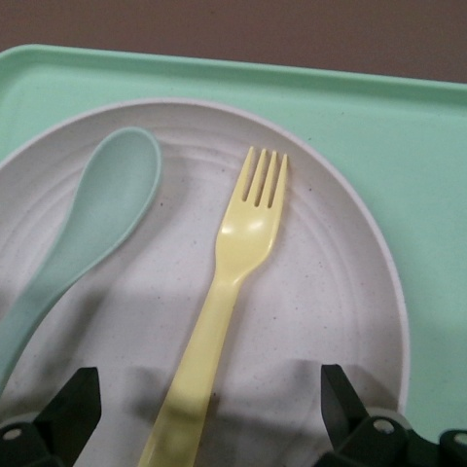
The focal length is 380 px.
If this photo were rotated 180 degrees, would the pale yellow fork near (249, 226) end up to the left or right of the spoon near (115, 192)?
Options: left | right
left
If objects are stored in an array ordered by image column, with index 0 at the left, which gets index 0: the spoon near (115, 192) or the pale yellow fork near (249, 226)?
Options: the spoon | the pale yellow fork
the spoon
